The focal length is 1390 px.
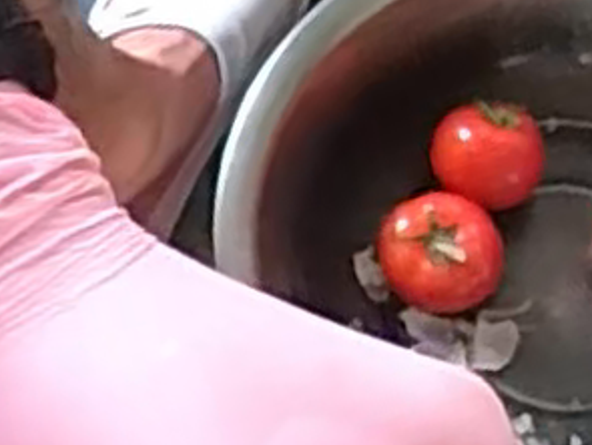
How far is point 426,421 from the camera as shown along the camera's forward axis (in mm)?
222

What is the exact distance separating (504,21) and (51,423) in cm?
63.5

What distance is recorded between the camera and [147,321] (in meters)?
0.21

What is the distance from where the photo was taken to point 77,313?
0.698 feet

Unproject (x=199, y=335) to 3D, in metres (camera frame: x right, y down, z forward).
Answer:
(-0.015, 0.017, 0.215)

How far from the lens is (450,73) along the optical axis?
806mm

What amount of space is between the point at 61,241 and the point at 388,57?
0.59 m

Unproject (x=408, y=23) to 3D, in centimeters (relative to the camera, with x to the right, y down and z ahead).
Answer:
(6.4, -11.4, 78.9)

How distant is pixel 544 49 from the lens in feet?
2.66

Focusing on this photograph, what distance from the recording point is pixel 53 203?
0.22 metres

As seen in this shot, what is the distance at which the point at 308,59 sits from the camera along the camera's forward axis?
2.534 feet

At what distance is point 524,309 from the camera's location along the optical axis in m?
0.80

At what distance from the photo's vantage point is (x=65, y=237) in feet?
0.72

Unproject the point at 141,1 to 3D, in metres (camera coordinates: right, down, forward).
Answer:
(-0.091, -0.131, 0.821)
